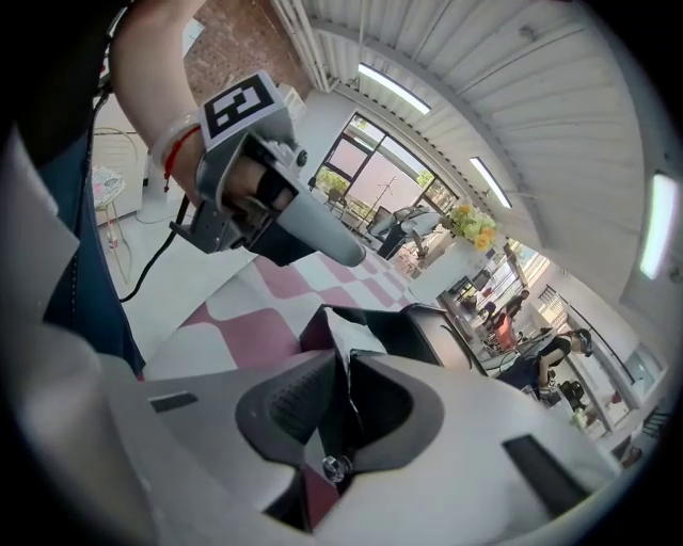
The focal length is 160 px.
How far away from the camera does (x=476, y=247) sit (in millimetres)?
358

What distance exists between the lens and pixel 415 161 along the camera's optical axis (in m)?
3.511

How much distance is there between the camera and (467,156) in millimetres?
2397

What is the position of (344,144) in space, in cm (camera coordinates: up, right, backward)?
(313.3, 4.7, -348.8)

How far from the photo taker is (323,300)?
24.0 centimetres

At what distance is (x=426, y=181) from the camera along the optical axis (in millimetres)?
3729

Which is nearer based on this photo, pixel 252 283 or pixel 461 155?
pixel 252 283

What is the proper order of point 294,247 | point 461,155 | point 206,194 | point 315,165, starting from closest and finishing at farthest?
1. point 206,194
2. point 294,247
3. point 461,155
4. point 315,165

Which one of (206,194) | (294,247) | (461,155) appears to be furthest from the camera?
(461,155)

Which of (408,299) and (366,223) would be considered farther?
(366,223)

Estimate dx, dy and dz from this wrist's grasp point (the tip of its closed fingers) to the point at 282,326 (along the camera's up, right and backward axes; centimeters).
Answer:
(-1.3, -6.0, -6.1)

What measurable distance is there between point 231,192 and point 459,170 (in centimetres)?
494.3

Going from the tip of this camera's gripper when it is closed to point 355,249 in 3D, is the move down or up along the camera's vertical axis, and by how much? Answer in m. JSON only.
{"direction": "up", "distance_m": 0.068}

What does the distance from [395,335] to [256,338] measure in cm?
16.5

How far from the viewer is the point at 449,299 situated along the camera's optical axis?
4.082m

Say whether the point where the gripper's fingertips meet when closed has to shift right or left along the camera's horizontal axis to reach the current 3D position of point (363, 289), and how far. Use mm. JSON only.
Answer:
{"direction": "right", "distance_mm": 51}

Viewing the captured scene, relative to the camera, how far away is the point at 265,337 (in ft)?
0.483

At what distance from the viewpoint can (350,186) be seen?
398.8 centimetres

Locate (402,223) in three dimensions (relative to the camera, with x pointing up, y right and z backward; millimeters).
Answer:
(559, 762, -1912)

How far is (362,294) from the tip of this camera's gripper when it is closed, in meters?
0.213

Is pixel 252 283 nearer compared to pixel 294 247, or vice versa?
pixel 294 247

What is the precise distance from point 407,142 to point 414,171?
2.508 ft

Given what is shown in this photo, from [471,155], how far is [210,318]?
4155 mm

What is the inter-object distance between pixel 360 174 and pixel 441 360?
4474mm

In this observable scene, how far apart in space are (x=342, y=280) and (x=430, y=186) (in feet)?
15.667

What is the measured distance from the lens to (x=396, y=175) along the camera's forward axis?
373.7 cm

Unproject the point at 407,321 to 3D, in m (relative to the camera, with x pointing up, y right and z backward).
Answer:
(-0.069, 0.083, -0.191)
